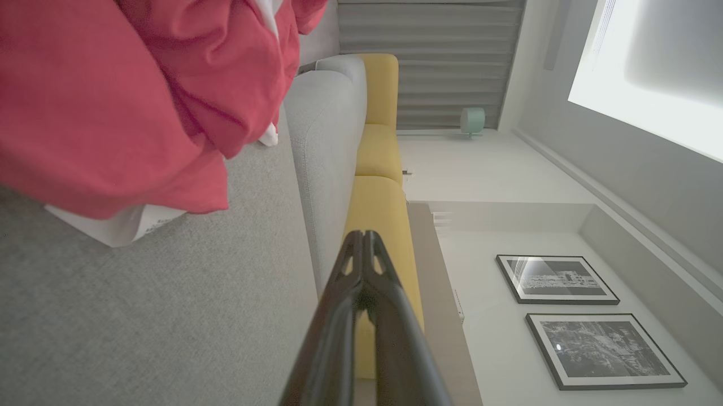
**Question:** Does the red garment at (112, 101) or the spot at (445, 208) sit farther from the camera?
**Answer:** The spot at (445, 208) is more distant.

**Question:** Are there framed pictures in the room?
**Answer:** Yes, there are.

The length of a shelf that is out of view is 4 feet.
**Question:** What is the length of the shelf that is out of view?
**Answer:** 4 feet.

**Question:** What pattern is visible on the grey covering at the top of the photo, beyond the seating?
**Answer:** It has a series of parallel folds or pleats.

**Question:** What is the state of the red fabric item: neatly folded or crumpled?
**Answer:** The red fabric item is crumpled in a loose heap.

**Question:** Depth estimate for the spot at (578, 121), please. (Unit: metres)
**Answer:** About 2.6 m.

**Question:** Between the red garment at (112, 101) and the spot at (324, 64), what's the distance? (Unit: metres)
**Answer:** About 1.8 m apart.

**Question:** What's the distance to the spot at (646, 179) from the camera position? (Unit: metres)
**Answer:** That's 1.9 m.

